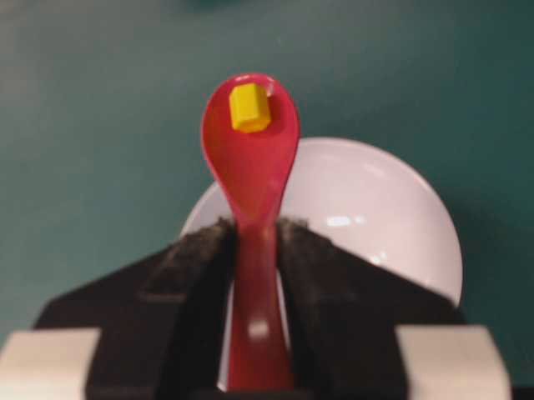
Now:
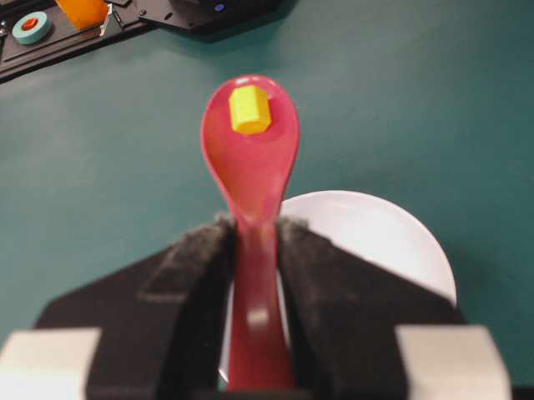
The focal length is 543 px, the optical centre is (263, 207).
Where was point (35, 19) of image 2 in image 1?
out of view
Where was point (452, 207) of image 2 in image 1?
[453, 157]
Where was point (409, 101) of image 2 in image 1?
[405, 35]
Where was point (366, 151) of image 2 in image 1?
[358, 93]
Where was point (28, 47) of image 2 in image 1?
out of view
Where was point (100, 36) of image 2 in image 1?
out of view
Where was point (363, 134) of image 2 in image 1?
[354, 74]
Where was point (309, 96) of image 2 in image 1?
[293, 30]
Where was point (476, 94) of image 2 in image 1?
[479, 27]
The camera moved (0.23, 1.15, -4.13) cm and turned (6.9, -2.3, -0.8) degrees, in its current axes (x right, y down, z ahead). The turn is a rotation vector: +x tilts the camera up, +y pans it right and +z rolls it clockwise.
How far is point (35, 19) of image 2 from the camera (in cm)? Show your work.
Same point in image 1: out of view, so can't triangulate
Estimated depth ≈ 71.0 cm
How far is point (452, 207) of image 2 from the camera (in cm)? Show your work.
Same point in image 1: (453, 157)
Lens distortion: small
With the camera's turn undone = (453, 157) rotated by (-6.9, 2.3, 0.8) degrees = (477, 225)
Disparity in x = 477 − 452 = 25 px
Pixels from centre = 477 − 263 = 214 px
Depth = (focal length × move right − pixels from centre × move ahead) / disparity = (543 × 0.23 − 214 × (-4.13)) / 25 = (124.89 − (-883.82)) / 25 = 1008.71 / 25 = 40.3 cm
